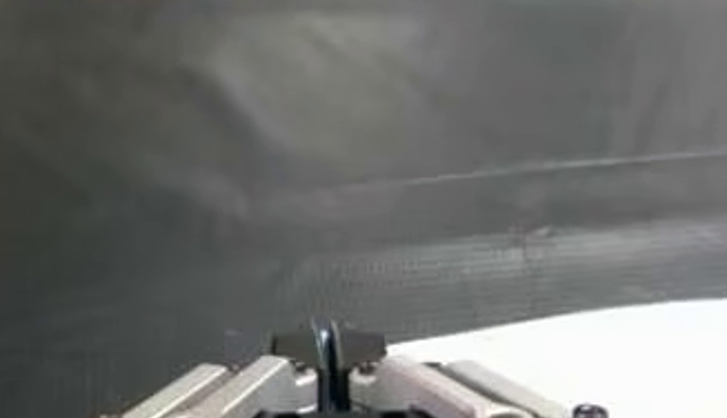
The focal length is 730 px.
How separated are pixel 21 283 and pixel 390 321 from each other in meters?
0.122

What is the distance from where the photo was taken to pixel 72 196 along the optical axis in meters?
0.260

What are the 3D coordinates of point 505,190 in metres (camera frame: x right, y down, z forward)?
(0.053, -0.008, 0.283)

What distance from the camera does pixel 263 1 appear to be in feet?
1.183

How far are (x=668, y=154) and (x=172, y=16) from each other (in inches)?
9.09

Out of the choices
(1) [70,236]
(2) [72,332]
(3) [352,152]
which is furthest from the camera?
(3) [352,152]

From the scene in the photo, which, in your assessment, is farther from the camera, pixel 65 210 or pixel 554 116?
pixel 554 116

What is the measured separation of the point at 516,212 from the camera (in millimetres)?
275

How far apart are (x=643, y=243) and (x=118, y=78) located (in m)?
0.221

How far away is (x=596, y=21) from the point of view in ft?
1.221

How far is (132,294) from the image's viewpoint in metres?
0.234

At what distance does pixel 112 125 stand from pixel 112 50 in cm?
5.4

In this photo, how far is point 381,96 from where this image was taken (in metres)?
0.316

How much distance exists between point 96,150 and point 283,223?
83 millimetres

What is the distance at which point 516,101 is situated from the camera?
0.322 meters

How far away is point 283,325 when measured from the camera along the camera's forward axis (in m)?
0.232

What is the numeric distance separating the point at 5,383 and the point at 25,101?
0.136 meters

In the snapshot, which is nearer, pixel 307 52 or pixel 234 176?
pixel 234 176

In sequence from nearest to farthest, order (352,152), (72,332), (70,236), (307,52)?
(72,332) < (70,236) < (352,152) < (307,52)

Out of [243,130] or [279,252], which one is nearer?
[279,252]

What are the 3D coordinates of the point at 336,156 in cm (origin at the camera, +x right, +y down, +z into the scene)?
(-1.1, -2.1, 28.8)

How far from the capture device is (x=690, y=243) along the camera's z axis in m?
0.273

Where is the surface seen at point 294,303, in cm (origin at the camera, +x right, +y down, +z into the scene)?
(-2.3, 3.0, 23.8)
